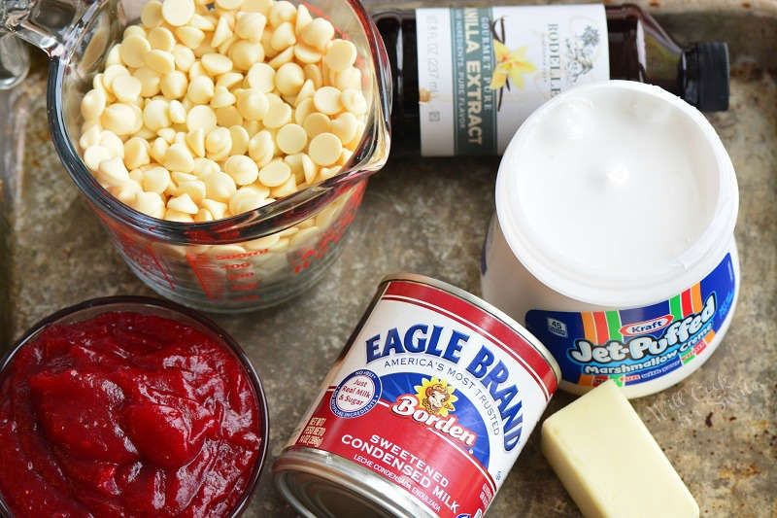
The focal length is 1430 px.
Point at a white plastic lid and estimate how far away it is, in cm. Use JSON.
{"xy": [617, 193], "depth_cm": 50.9}
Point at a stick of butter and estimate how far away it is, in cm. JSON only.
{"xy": [612, 460], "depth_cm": 51.6}
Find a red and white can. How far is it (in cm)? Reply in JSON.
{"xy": [419, 408], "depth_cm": 49.5}
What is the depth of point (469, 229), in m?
0.584
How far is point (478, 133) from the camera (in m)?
0.566
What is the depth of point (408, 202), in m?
0.590
